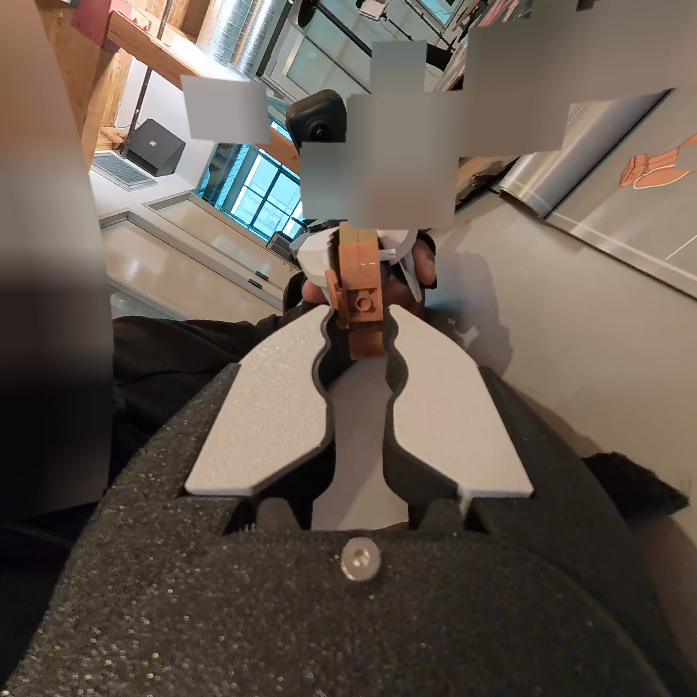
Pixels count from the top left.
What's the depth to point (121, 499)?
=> 6.3 cm
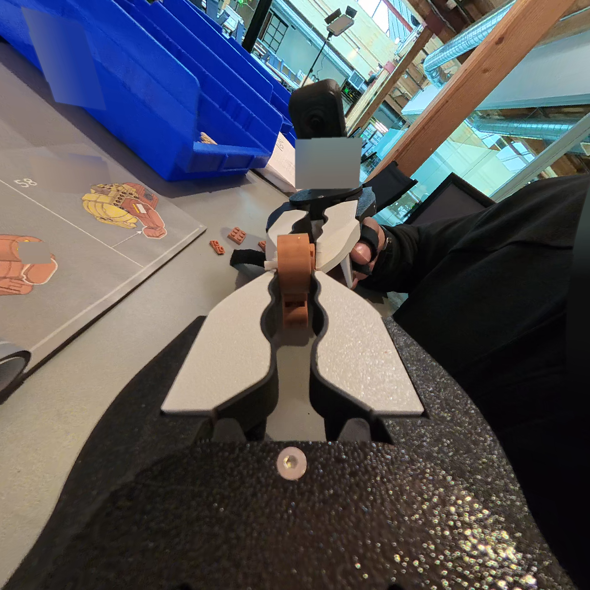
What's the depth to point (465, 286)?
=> 29.8 cm
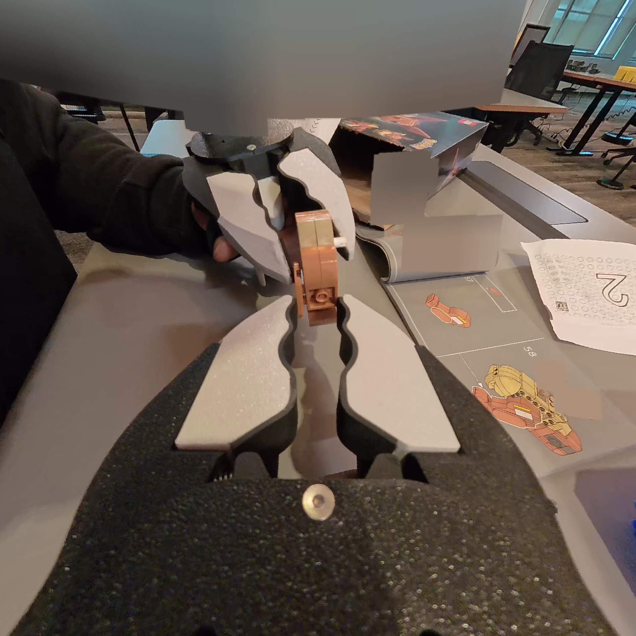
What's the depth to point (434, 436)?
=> 6.6 cm
